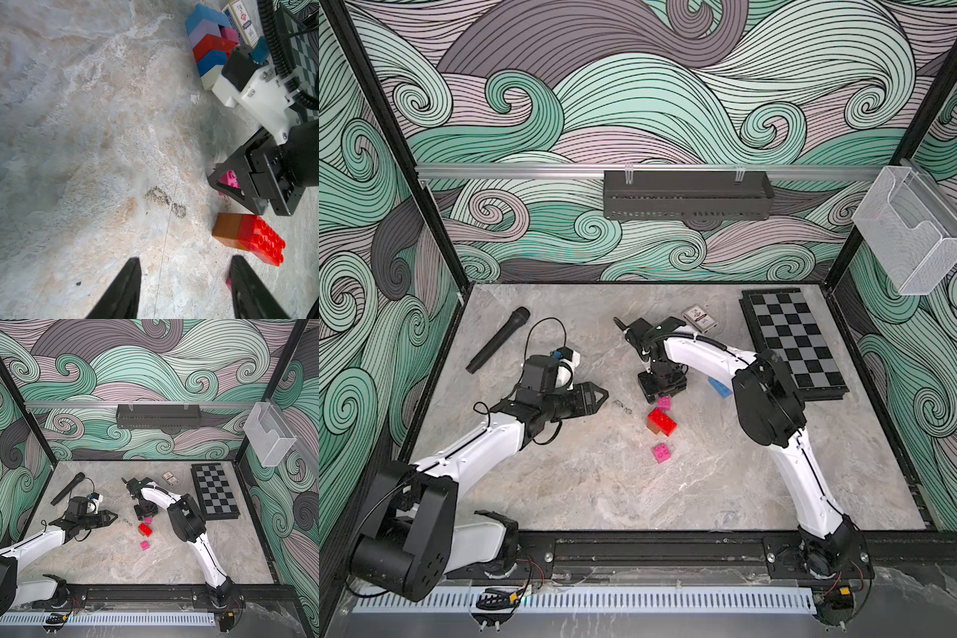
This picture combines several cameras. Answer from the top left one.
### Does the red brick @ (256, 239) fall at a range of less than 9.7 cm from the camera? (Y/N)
N.

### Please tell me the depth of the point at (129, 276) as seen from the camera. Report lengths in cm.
8 cm.

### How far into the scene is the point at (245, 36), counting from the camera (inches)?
13 in.

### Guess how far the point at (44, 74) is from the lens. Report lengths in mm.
164 mm.

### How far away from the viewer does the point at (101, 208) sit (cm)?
17 cm.

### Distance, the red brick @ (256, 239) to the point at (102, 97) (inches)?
8 in.

